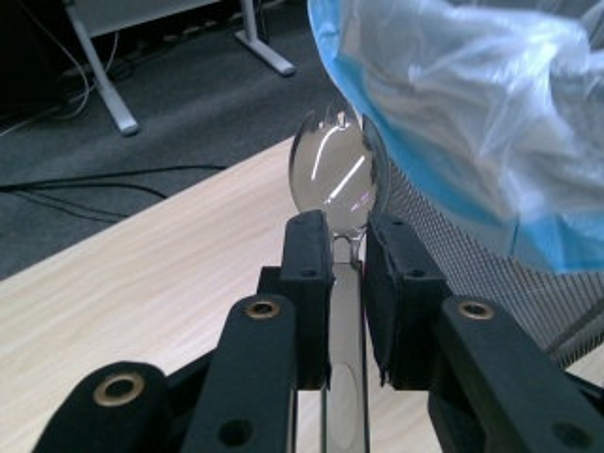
Comparing how far the spot at column 342, row 406 and the spot at column 531, row 201 are from the camera, the farther is the spot at column 531, row 201.
Comparing how far the spot at column 65, row 193 and the spot at column 242, row 55 are from the camera, the farther is the spot at column 242, row 55.
The spot at column 82, row 42 has a depth from the camera of one hundred sixty-eight centimetres.
From the viewpoint of this photo, the spot at column 236, row 133 is one hundred sixty-three centimetres away.
The distance from the camera to the spot at column 308, row 106 is one hundred seventy-three centimetres.
